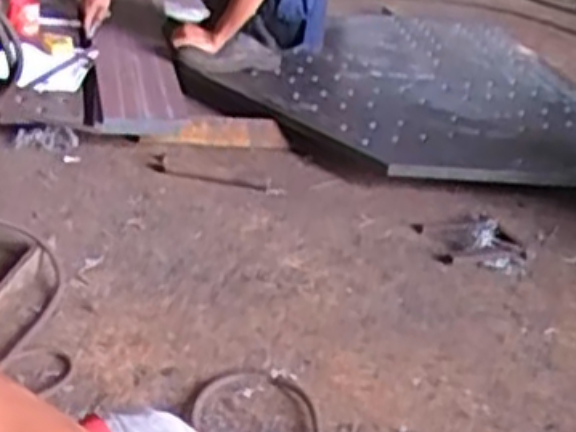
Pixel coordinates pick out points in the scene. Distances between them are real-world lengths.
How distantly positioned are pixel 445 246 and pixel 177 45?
101.5 centimetres

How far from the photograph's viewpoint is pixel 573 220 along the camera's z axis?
79.07 inches

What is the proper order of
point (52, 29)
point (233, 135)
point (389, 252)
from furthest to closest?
point (52, 29)
point (233, 135)
point (389, 252)

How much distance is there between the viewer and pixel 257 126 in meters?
2.286

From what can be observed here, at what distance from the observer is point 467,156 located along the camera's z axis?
2131 millimetres

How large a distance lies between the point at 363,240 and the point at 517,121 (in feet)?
2.221

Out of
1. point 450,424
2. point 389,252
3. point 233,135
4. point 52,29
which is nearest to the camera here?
point 450,424

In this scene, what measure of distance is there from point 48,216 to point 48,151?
279 millimetres

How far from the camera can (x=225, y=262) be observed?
170.8cm

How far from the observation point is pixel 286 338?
1.503 metres

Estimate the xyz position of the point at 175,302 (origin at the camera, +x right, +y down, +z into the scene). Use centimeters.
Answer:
(-18.2, 14.1, 153.3)

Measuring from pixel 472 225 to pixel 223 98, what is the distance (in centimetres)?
76.4

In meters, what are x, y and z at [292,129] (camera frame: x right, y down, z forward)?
(0.011, -0.200, 2.212)

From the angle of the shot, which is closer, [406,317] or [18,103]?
[406,317]

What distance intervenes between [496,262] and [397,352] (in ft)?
1.281

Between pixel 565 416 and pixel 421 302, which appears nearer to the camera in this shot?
pixel 565 416

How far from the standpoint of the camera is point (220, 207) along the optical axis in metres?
1.931

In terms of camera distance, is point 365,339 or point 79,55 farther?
point 79,55

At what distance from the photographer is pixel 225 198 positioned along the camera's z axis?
6.382ft

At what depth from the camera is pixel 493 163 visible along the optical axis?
2.106m

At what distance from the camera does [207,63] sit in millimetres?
2425

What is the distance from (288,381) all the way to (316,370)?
0.212 feet

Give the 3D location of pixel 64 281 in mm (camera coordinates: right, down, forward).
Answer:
(-369, 109, 1566)
